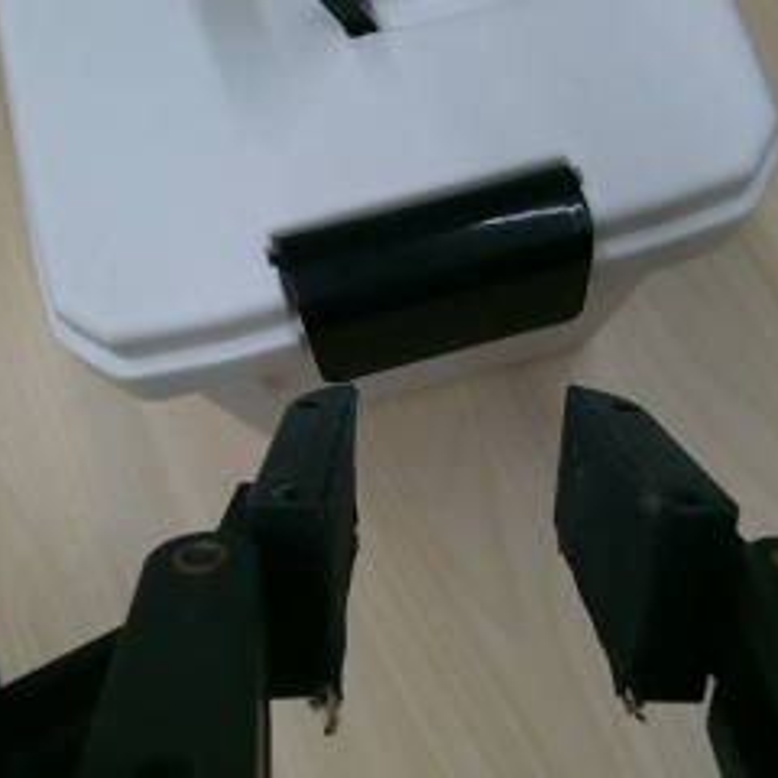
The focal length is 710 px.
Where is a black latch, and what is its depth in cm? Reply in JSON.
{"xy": [432, 293], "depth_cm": 15.5}
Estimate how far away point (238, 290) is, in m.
0.15
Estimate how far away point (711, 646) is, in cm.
7.4
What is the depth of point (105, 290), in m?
0.15
